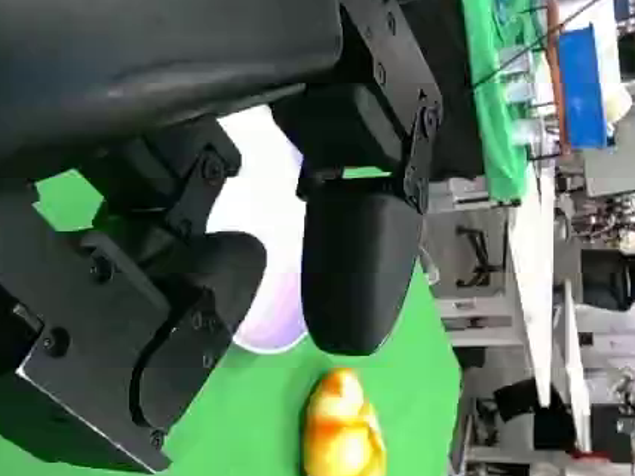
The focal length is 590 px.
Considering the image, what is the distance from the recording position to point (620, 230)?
4.274 meters

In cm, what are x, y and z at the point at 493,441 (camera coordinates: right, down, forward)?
(106.1, 123.2, 348.1)

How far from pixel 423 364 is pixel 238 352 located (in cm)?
39.5

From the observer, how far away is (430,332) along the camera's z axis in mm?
785

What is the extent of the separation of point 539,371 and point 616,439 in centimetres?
198.8

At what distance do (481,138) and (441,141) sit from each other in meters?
0.077

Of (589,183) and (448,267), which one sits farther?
(448,267)

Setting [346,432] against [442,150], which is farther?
[442,150]

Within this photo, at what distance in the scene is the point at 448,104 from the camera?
1.066 metres

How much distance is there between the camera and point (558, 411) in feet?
10.231

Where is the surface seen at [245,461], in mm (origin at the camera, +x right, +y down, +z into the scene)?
(-47, 150, 394)

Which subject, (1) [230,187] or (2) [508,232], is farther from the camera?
(2) [508,232]

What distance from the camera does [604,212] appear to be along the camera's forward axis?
4266mm

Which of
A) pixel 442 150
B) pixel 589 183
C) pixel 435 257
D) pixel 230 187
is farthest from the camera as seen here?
pixel 435 257

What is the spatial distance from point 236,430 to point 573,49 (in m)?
0.996

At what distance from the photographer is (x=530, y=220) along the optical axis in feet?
4.601

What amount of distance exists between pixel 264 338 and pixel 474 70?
774 millimetres

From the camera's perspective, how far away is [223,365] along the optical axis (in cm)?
38.5

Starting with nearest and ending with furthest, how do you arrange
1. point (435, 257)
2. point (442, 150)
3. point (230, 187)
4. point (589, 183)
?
point (230, 187) → point (442, 150) → point (589, 183) → point (435, 257)

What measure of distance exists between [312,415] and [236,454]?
8.7cm

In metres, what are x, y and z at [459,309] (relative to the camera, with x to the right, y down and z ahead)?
(0.356, 0.179, 1.453)

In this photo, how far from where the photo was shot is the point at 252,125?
0.434m

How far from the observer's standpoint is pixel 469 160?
44.07 inches
